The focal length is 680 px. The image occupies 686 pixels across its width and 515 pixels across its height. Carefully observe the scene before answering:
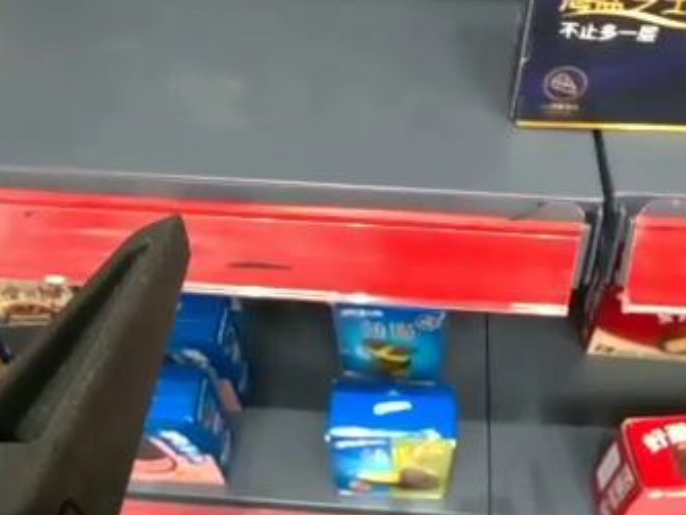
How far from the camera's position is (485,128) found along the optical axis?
0.268 metres

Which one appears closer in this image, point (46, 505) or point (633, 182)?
point (46, 505)

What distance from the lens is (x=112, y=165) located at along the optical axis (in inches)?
10.62

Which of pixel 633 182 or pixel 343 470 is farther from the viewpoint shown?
pixel 343 470

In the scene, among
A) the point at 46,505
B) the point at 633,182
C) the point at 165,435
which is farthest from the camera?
the point at 165,435

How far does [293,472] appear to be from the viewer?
57.7cm

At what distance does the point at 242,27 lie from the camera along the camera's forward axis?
32.1cm

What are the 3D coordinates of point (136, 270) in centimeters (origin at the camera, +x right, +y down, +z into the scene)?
(-3.1, 0.2, 10.6)

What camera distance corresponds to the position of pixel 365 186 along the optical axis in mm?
254

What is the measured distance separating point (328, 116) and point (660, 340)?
0.446 metres

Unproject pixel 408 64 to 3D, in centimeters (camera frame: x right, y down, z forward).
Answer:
(2.9, -8.5, 29.6)

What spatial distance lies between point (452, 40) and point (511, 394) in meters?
0.386

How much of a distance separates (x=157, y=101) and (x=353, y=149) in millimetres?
89

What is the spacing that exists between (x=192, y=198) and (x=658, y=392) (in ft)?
1.616

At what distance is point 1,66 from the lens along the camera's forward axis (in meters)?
0.316

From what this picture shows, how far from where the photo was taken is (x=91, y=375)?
88mm

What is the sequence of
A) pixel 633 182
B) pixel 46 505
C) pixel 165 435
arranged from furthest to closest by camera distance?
1. pixel 165 435
2. pixel 633 182
3. pixel 46 505

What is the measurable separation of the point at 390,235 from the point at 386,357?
32.9 centimetres

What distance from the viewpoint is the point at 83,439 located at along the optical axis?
0.276 feet

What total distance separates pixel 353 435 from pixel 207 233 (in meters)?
0.270

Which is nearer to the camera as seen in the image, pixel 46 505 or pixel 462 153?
pixel 46 505

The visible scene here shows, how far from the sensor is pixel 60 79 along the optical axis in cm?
30.7

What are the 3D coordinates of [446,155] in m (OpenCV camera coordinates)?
(0.040, -0.040, 0.261)
